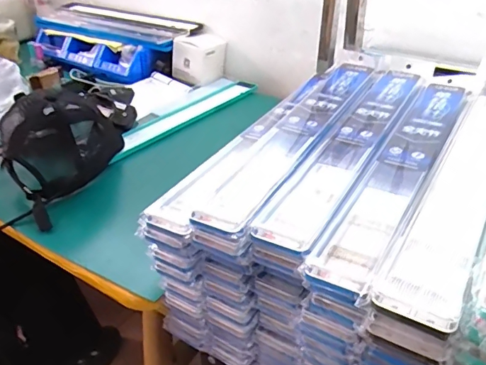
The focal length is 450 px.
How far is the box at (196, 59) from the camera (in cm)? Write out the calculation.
Edges: (172, 59), (225, 59)
Actual span ~ 13.4 cm
Span in the image = 225 - 172 = 53 px
Distance = focal length * actual span / span in the image = 450 * 13.4 / 53 = 113.8 cm
